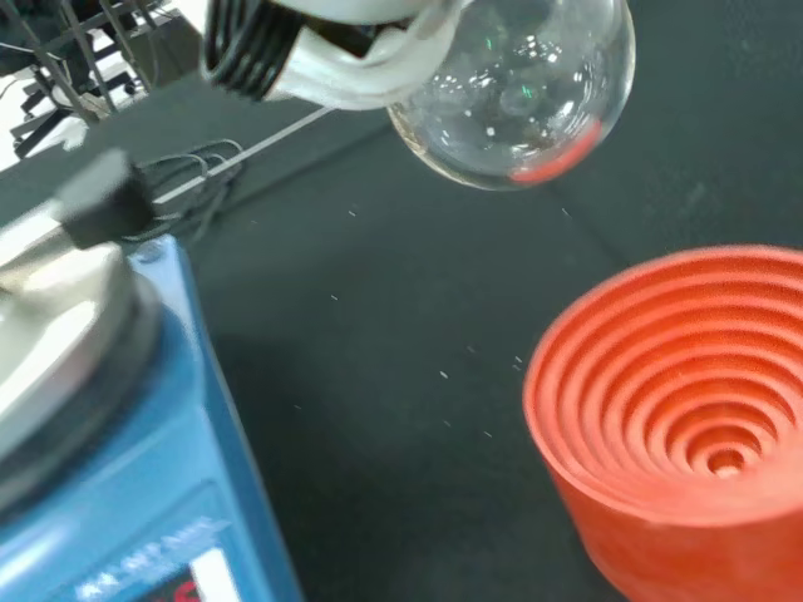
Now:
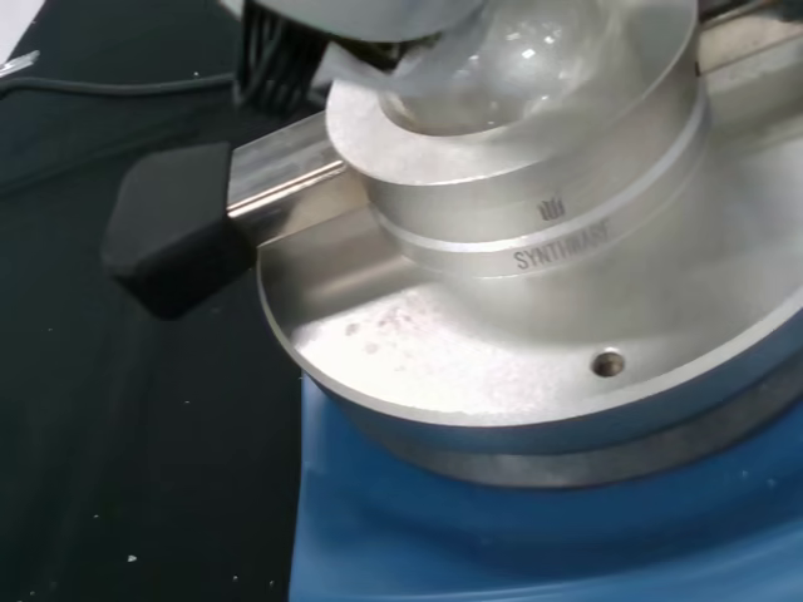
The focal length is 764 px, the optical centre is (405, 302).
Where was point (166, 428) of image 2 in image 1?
out of view
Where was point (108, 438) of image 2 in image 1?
out of view
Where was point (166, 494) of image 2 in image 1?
out of view
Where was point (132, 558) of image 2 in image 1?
out of view
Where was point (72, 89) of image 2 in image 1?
out of view
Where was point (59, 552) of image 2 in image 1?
out of view
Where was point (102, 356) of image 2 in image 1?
out of view
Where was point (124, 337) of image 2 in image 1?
out of view
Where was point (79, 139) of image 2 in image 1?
out of view
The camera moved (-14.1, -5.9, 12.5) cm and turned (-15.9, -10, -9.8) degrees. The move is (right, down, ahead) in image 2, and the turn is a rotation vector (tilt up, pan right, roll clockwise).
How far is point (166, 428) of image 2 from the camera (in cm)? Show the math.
Match in image 1: out of view, so can't triangulate
Depth by eye ≈ 29.5 cm
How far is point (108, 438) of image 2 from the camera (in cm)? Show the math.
Match in image 1: out of view, so can't triangulate
Depth by eye ≈ 30.2 cm
